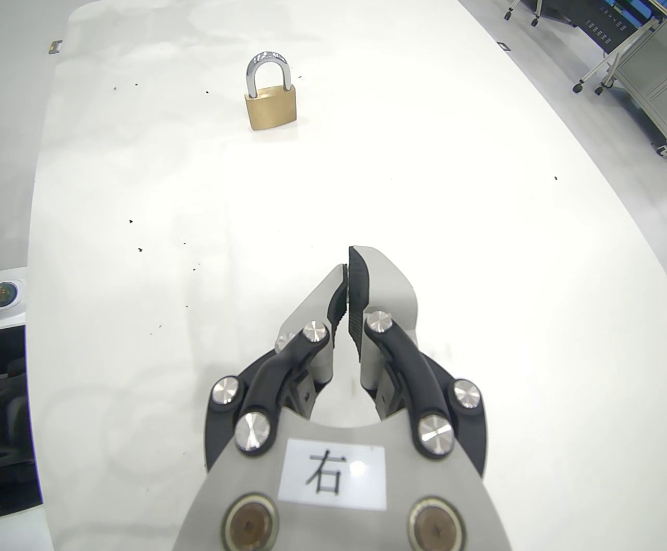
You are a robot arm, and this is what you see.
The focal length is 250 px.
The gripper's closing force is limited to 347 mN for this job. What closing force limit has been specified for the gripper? 347 mN
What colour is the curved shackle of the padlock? The shackle is silver.
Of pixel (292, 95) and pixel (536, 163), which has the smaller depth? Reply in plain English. Pixel (292, 95) is in front.
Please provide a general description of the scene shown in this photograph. A two-fingered mechanical gripper extends over a white tabletop on which a padlock stands upright. Small dark specks are scattered across the surface. Part of the floor and some wheeled furniture are visible beyond the table.
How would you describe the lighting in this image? The lighting is bright, and the tabletop appears nearly washed out in places.
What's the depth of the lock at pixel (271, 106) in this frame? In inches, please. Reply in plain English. The camera is 8.6 inches from the lock at pixel (271, 106).
